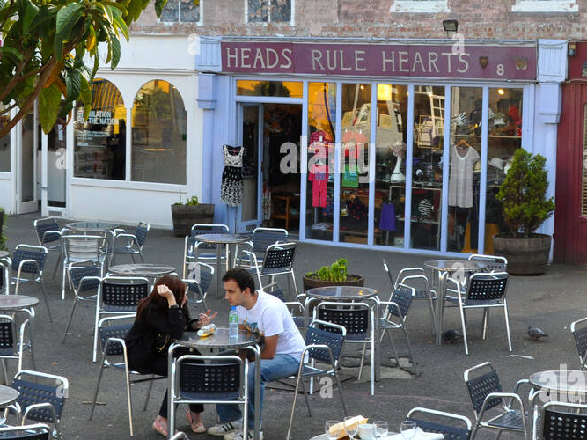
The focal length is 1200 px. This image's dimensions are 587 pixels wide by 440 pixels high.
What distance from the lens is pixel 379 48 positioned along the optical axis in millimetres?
19473

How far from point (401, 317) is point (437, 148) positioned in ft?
25.6

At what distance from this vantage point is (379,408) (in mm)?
10448

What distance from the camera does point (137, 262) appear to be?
17882mm

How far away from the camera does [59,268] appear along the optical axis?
56.5ft

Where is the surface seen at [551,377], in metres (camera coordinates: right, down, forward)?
(1.83, 1.12, 8.49)

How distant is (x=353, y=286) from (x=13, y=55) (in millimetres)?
7237

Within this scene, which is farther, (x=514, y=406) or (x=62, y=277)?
(x=62, y=277)

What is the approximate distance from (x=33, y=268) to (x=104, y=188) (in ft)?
28.3

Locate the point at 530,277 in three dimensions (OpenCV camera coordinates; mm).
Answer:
(3495, 851, 17595)

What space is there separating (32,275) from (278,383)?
18.9 ft

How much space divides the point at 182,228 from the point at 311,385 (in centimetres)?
1096

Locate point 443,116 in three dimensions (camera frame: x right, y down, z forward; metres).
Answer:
(2.41, -1.67, 19.21)

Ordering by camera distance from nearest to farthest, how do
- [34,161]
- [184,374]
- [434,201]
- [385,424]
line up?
[385,424]
[184,374]
[434,201]
[34,161]

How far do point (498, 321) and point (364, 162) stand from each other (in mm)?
6110

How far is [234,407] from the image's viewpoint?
9542 millimetres

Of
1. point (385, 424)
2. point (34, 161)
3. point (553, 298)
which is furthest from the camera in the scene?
point (34, 161)

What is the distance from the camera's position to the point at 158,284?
9.71 m

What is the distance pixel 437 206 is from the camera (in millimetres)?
19440

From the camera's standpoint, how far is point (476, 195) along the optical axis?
19.1 meters

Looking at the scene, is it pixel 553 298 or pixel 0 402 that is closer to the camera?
pixel 0 402

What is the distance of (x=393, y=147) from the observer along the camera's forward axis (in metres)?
19.7
